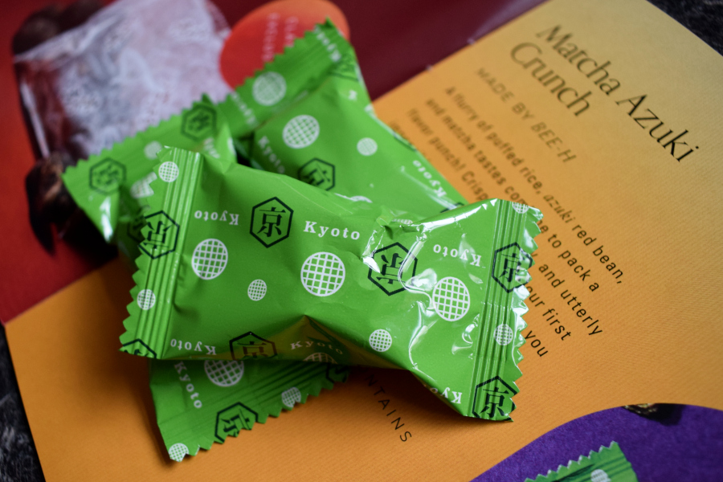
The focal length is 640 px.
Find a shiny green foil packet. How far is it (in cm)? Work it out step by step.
Pixel: (332, 280)
Edges: (143, 248), (525, 309)
Size in pixels = sqrt((525 - 143)^2 + (309 - 248)^2) = 387 px
Real size ≈ 7.5 cm
Depth = focal length * real size / size in pixels = 640 * 7.5 / 387 = 12.4 cm
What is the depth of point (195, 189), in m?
0.128
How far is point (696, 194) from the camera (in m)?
0.136
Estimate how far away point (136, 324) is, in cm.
12.6
